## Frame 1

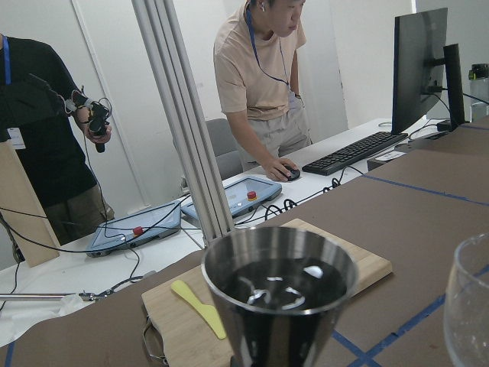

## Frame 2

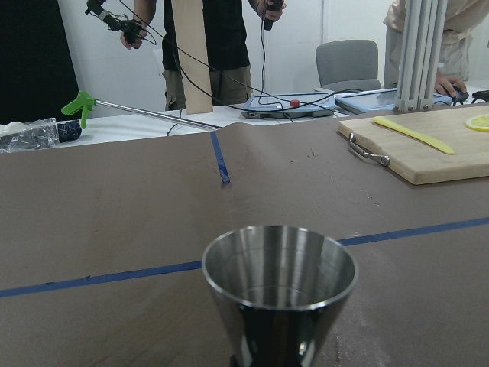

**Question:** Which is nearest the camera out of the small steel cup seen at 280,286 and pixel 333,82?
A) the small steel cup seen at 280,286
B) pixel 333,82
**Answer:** A) the small steel cup seen at 280,286

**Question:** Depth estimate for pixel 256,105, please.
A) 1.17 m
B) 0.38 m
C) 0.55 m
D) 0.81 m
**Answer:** A) 1.17 m

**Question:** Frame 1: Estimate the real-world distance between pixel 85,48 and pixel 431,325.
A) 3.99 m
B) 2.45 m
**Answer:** B) 2.45 m

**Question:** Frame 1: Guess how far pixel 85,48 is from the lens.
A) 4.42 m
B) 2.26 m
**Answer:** B) 2.26 m

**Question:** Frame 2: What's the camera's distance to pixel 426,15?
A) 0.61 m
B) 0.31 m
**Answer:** A) 0.61 m

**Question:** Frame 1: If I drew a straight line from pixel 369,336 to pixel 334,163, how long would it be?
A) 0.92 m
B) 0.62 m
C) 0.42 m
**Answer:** A) 0.92 m

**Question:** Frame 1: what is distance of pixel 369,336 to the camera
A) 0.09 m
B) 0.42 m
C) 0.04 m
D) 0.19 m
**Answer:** B) 0.42 m

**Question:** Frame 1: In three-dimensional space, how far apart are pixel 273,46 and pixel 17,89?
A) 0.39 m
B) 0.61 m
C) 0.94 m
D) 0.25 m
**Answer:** C) 0.94 m

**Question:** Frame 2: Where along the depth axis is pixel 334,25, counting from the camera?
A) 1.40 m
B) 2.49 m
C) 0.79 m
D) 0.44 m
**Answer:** B) 2.49 m

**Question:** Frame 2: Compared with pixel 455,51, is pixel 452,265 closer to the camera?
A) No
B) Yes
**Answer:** B) Yes

